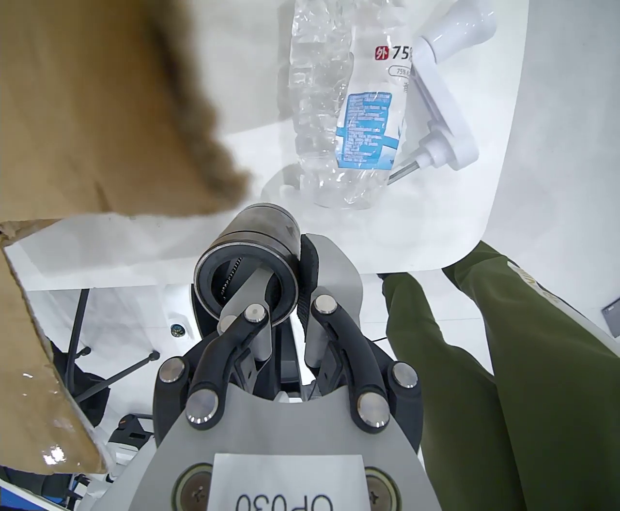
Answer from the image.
1. The white pump @ (445, 97) is how far from the camera? Round it.
6 inches
2. Tell me how far into the scene the steel cylinder @ (256, 236) sits, measured from the camera. Round it.
4 inches
3. I'd like the distance from the camera to point (493, 255). Round it.
22 inches
4. Could you tell me how far apart point (420, 260) and point (493, 255) really are? Round it.
19 inches
